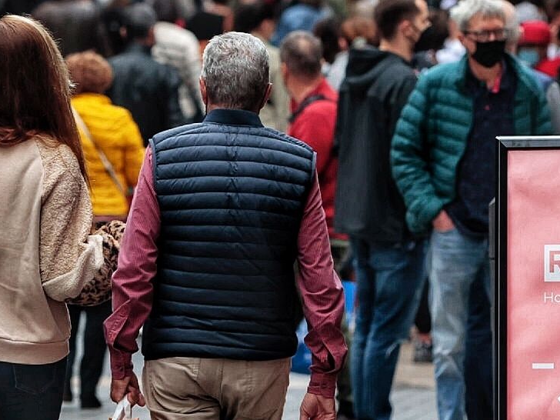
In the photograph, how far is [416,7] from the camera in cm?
1835

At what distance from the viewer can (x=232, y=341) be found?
450 inches

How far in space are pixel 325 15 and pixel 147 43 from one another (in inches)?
377

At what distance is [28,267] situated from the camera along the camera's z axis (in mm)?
11422

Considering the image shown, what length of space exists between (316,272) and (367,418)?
6326 mm

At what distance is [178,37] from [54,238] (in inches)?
597

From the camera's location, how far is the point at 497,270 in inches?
451

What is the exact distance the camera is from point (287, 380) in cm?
1185

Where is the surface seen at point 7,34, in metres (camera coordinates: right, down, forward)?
(-0.73, -0.47, 11.43)

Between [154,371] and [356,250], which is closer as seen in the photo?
[154,371]

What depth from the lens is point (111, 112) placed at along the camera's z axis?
20099 mm

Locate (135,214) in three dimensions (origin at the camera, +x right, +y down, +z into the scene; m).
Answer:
(-0.39, 0.01, 11.53)

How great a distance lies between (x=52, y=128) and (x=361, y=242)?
6.65 meters

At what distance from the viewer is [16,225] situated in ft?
37.5

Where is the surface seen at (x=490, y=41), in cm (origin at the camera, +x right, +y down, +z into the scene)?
(81, -65, 1640)

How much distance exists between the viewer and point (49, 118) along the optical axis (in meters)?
11.6

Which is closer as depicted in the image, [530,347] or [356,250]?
[530,347]

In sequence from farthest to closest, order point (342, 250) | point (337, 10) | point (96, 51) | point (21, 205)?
point (337, 10) → point (96, 51) → point (342, 250) → point (21, 205)

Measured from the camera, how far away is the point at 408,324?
1768 cm

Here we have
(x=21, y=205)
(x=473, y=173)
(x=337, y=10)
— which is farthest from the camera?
(x=337, y=10)

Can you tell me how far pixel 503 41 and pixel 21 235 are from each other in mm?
5277

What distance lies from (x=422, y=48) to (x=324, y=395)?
895 centimetres

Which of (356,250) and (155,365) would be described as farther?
(356,250)
